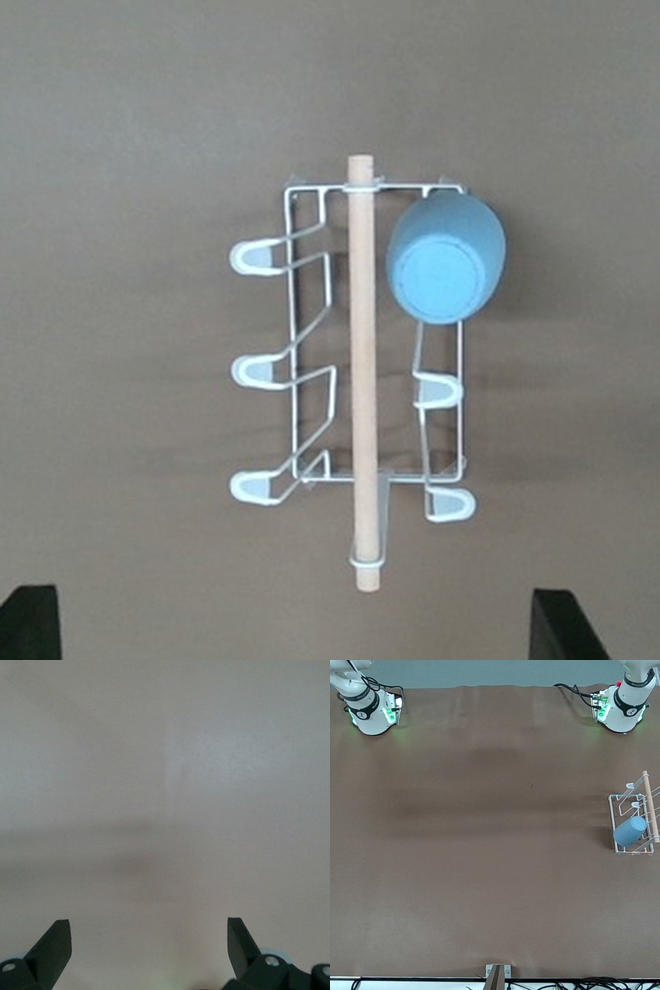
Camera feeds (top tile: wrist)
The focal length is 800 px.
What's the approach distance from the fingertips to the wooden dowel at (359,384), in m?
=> 0.286 m forward.
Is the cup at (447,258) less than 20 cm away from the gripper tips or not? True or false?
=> false
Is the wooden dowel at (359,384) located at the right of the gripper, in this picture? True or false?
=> true
